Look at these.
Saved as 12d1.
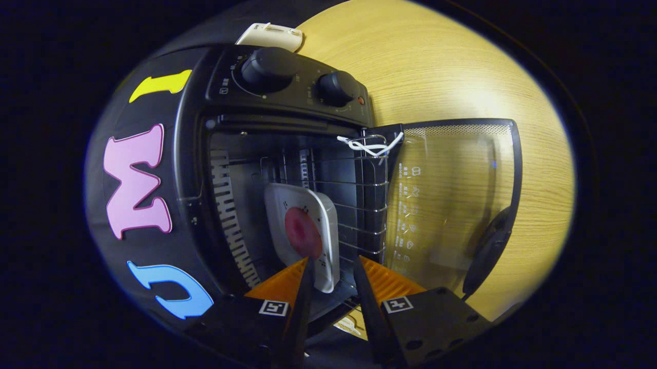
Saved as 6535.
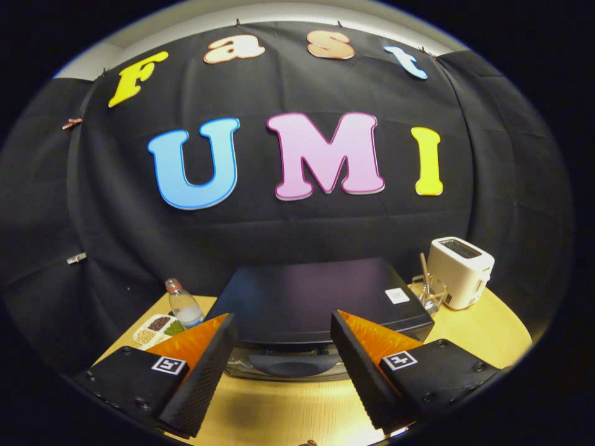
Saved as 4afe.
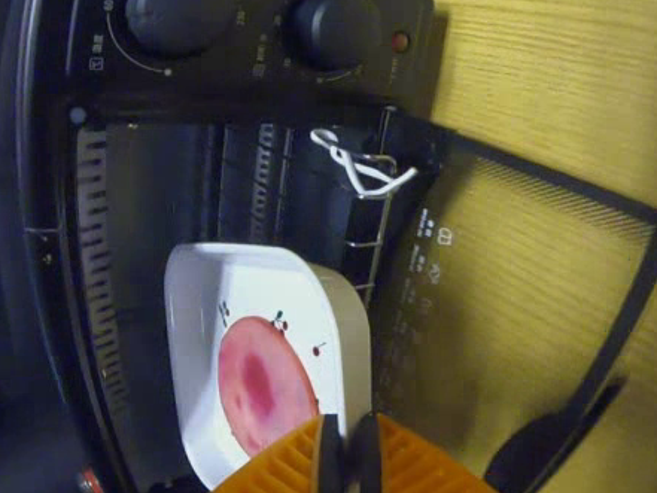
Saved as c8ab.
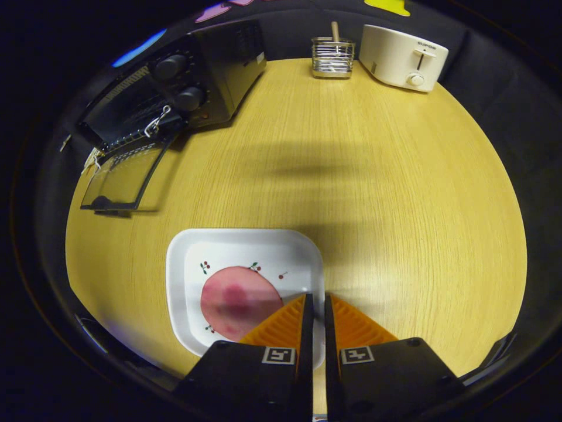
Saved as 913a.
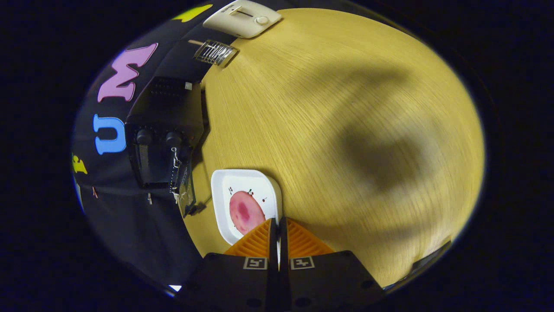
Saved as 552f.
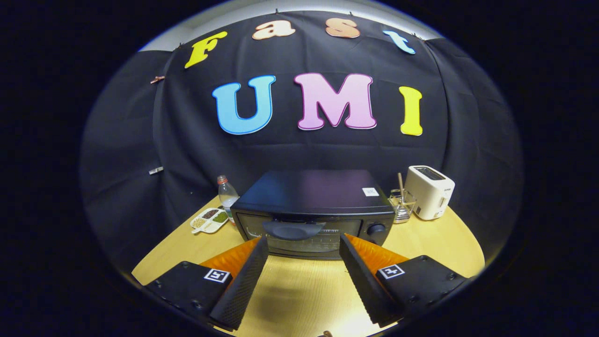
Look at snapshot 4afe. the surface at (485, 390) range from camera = 251 millimeters
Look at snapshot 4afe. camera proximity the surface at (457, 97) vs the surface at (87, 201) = The surface at (87, 201)
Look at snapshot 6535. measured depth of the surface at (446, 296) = 431 millimeters
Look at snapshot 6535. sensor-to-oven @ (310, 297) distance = 294 millimeters
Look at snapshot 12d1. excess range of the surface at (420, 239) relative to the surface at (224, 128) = 105 millimeters
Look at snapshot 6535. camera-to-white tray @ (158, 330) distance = 377 millimeters
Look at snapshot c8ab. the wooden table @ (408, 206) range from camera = 159 millimeters
